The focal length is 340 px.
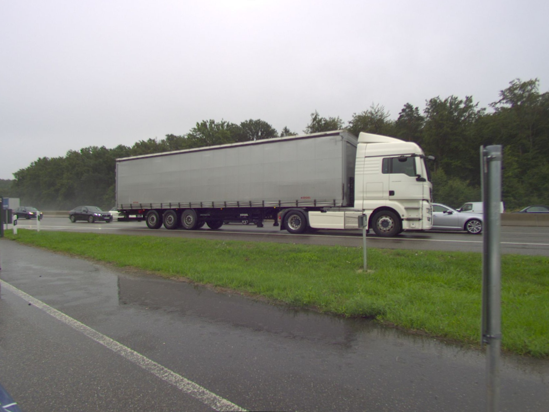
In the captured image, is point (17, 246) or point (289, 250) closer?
point (289, 250)

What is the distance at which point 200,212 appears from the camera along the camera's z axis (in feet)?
56.8

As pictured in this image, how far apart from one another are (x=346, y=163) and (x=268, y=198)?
3.63m

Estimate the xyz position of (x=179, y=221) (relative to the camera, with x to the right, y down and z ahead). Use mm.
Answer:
(-4917, 768, 17497)

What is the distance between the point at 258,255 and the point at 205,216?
24.8 ft

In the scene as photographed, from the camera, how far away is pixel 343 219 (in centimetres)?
1430

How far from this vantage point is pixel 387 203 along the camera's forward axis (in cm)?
1293

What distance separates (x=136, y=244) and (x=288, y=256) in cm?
601

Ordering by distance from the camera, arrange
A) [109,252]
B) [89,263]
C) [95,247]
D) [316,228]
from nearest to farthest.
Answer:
[89,263] < [109,252] < [95,247] < [316,228]

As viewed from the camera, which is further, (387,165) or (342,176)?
(342,176)

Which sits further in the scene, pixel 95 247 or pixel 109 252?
pixel 95 247

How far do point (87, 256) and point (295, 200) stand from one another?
802cm

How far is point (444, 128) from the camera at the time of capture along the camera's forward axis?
78993 mm

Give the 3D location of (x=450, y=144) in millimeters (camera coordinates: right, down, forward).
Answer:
(39744, -13561, 80133)

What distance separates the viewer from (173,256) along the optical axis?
9.93 meters

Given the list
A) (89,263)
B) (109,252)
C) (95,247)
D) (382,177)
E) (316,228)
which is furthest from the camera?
(316,228)

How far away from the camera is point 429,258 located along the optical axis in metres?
7.78

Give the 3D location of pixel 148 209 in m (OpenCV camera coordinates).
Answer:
(-6.87, 0.17, 18.29)

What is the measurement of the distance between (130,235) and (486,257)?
12286 mm

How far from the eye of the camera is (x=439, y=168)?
81756mm

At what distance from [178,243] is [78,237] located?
5630mm

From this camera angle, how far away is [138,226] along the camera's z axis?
18.7 meters

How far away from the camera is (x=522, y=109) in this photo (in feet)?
5.46
